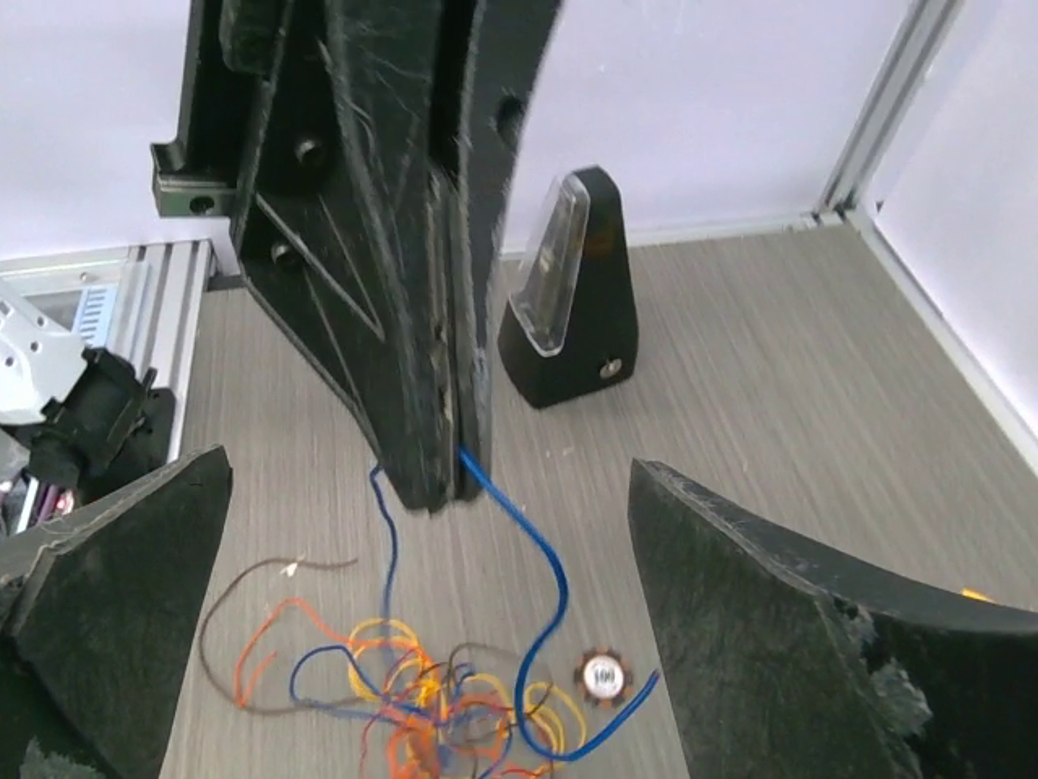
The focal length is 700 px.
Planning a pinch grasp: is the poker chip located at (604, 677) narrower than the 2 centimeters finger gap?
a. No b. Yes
a. No
